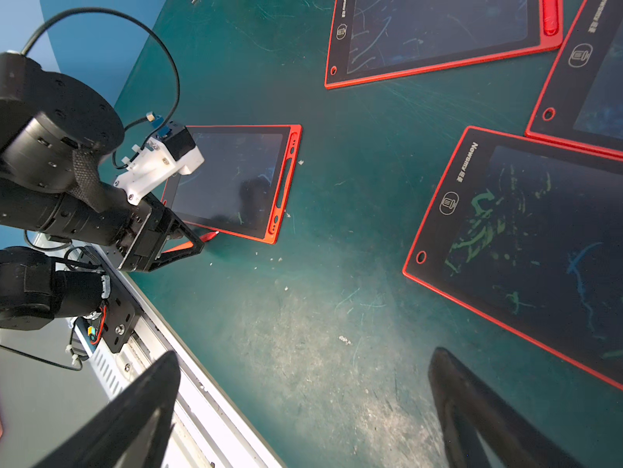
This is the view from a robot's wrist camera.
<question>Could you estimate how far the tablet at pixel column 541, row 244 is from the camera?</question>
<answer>Approximately 0.208 meters.</answer>
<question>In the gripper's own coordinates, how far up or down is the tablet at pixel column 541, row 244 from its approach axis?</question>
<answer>It's 0.021 meters down in the gripper's frame.</answer>
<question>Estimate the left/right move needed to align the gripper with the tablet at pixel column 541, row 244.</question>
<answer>Should be 0.187 meters right.</answer>
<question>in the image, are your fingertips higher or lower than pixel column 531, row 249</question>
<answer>The fingertips are lower in the image.</answer>
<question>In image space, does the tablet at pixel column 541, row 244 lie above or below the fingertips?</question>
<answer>The tablet at pixel column 541, row 244 appears above the fingertips in the picture.</answer>
